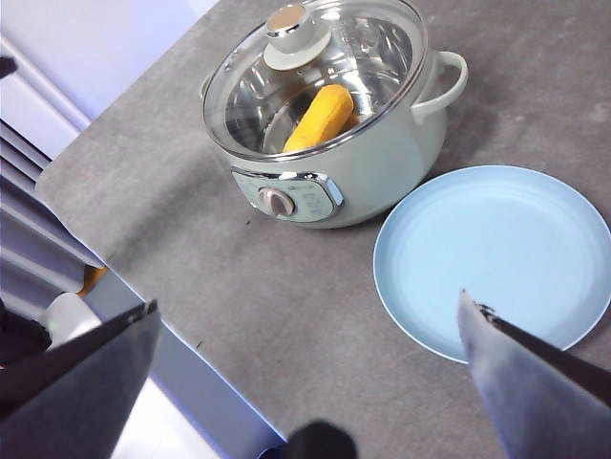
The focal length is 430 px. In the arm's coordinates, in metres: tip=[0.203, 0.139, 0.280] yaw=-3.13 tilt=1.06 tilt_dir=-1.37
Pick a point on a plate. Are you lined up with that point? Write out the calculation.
Plate: at (497, 254)
Going straight down, the gripper lands: below the image
Error right in the image ≈ 0.099 m
Error up in the image ≈ 0.165 m
Image right, in the arm's axes = (cos(yaw), sin(yaw)) = (cos(-3.13), sin(-3.13)) = (-1.000, -0.012)
Image up, in the arm's axes = (-sin(yaw), cos(yaw)) = (0.012, -1.000)
Move = error right × image right + error up × image up = 0.099 × (-1.000, -0.012) + 0.165 × (0.012, -1.000) = (-0.097, -0.166) m
Goal = tip + move = (0.203, 0.139) + (-0.097, -0.166) = (0.106, -0.027) m
Distance to move = √((-0.097)² + (-0.166)²) = 0.192 m
Lined up (within 0.02 m)? 0.192 ≥ 0.02, so no
